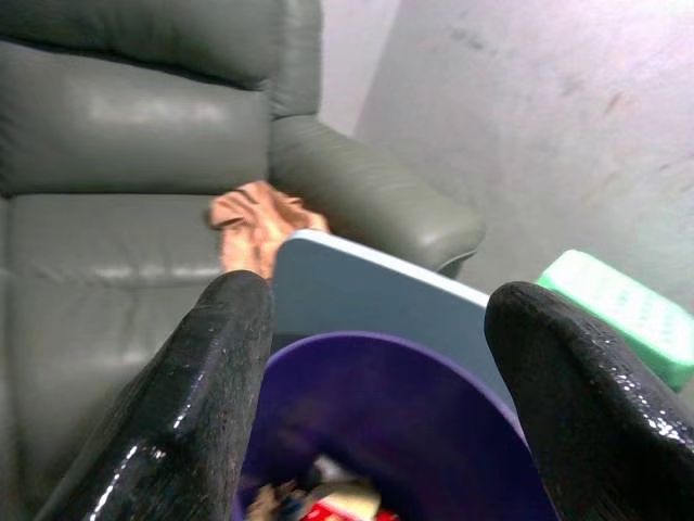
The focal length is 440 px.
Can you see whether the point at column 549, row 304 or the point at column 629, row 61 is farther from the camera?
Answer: The point at column 629, row 61.
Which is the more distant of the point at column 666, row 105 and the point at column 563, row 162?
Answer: The point at column 563, row 162.
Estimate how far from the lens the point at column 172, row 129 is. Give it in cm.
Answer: 88.6 cm.
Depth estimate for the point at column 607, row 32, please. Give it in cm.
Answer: 97.1 cm.
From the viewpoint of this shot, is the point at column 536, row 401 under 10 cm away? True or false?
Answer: True.
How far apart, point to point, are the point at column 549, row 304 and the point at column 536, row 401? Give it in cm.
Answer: 1.8 cm.
